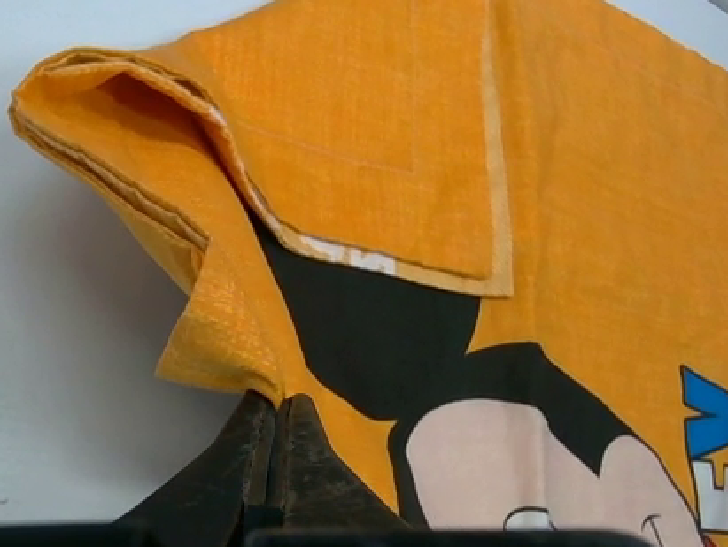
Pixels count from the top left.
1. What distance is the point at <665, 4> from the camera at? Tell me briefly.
The camera depth at the point at <665, 4> is 59.1 centimeters.
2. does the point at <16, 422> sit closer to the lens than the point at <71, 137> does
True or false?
False
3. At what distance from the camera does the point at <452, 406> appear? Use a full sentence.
Seen from the camera, the point at <452, 406> lies at a depth of 32.5 centimeters.
